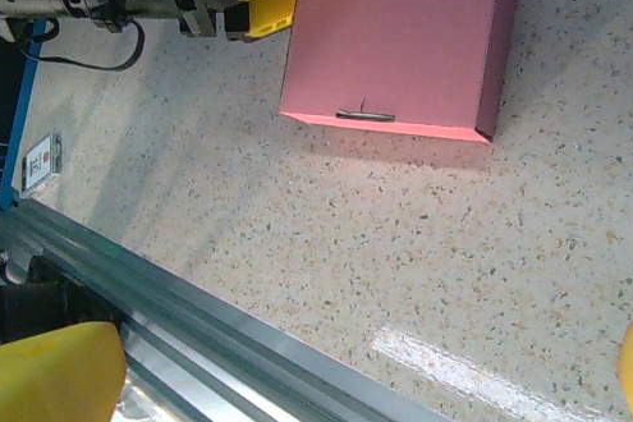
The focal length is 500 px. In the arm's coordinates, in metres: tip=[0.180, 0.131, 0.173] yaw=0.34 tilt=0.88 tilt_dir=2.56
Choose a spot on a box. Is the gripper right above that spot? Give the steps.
Box: pixel (399, 44)
Spot straight below the gripper: (588, 297)
Error right in the image ≈ -0.076 m
Error up in the image ≈ 0.131 m
Image right, in the arm's axes = (cos(yaw), sin(yaw)) = (cos(0.34), sin(0.34)) = (0.943, 0.333)
Image up, in the arm's axes = (-sin(yaw), cos(yaw)) = (-0.333, 0.943)
Move = error right × image right + error up × image up = -0.076 × (0.943, 0.333) + 0.131 × (-0.333, 0.943) = (-0.115, 0.098) m
New position = tip + move = (0.180, 0.131) + (-0.115, 0.098) = (0.065, 0.229) m
Distance to move = √((-0.115)² + 0.098²) = 0.151 m
Lined up (within 0.02 m)? 0.151 ≥ 0.02, so no
